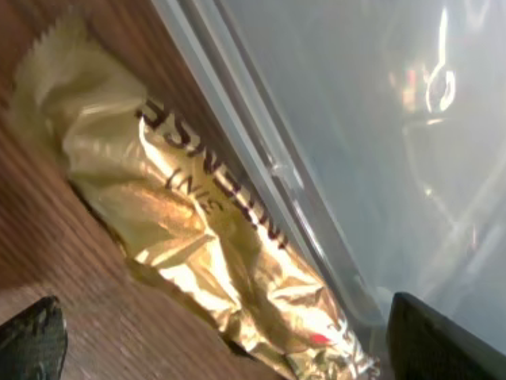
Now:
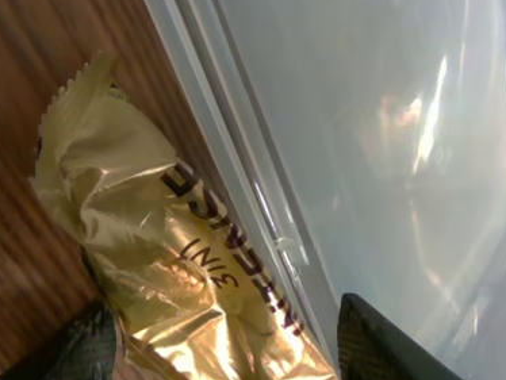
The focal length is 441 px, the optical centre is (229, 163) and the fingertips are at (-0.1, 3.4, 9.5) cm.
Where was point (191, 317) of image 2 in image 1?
[186, 242]
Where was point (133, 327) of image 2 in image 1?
[133, 250]
